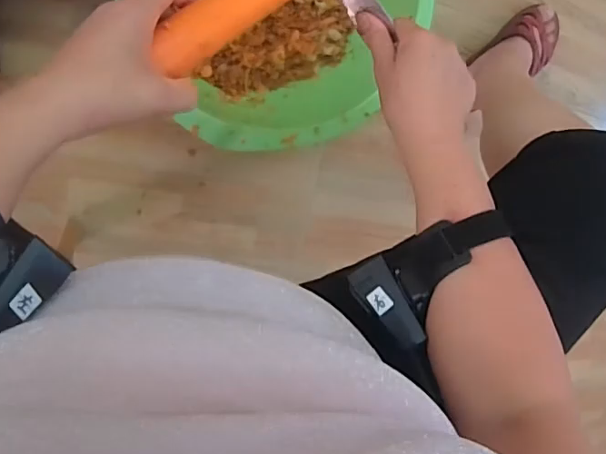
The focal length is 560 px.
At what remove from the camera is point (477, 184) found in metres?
0.375

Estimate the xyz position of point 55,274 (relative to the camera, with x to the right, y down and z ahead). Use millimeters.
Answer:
(-132, 26, 277)

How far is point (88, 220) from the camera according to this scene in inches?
25.64

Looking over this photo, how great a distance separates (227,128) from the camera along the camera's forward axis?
549mm

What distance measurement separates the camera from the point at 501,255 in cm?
34.8

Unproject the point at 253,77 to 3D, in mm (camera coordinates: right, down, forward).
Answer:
(-61, -177, 650)

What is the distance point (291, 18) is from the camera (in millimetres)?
641

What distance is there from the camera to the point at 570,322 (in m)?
0.376

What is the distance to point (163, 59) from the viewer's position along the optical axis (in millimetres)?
319

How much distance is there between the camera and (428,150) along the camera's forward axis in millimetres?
369

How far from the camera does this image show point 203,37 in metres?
0.335

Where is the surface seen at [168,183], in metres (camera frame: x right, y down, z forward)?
(-0.167, -0.053, 0.678)
